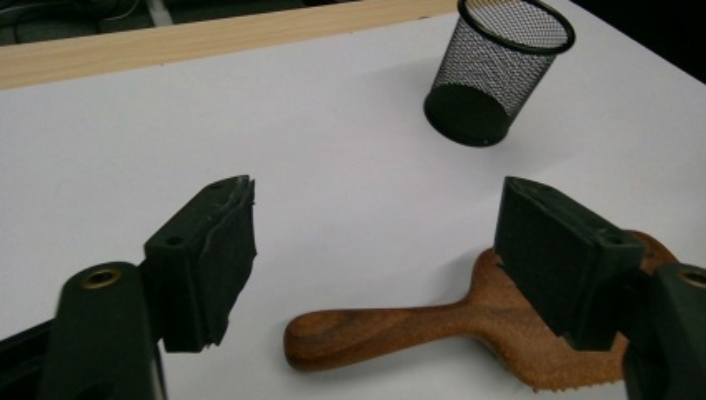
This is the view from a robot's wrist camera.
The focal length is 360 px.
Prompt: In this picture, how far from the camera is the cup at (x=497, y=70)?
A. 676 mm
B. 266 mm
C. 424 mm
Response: B

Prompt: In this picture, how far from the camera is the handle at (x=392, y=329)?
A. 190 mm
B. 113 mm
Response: A

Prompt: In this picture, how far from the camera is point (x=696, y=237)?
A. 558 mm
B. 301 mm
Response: B

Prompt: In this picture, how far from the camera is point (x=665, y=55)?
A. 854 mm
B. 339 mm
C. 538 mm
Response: C

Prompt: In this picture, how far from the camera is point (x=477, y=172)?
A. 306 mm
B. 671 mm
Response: A

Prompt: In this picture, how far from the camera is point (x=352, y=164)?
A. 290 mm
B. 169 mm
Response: A

